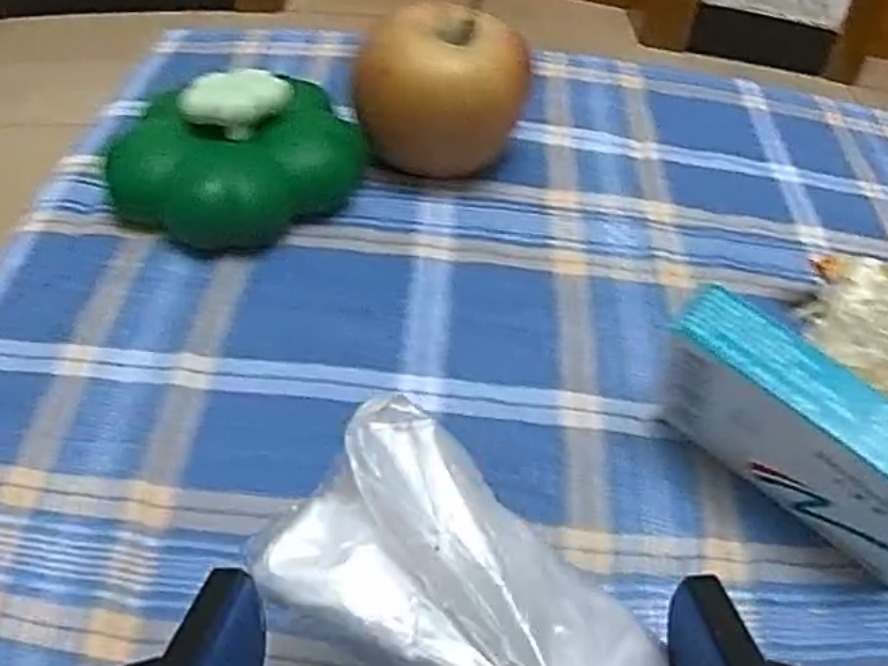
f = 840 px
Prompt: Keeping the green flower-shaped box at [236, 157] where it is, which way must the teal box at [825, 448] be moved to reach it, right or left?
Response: Left

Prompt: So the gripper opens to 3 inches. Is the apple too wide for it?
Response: No

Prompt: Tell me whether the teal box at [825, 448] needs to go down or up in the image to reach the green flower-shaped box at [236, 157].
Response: Up

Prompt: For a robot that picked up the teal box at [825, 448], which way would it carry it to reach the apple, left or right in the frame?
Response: Left

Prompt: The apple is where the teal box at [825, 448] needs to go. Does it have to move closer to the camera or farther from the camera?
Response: Farther

